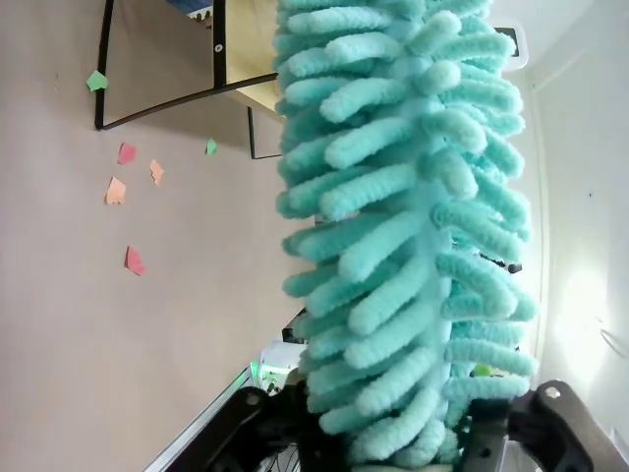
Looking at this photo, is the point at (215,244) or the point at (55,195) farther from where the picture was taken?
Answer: point at (215,244)
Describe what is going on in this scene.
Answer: A fluffy teal duster is held up close to the camera, with black gripper parts at the bottom edge. Behind it is a plain beige floor with small pink, orange and green scraps scattered on it. Some dark-legged furniture stands at the top, and a white surface fills the right side.
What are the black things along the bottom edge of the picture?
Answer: They look like the fingers or jaws of the gripper.
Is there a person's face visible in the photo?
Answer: No, there isn't.
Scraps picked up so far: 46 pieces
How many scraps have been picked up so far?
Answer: So far, 46 pieces have been picked up.
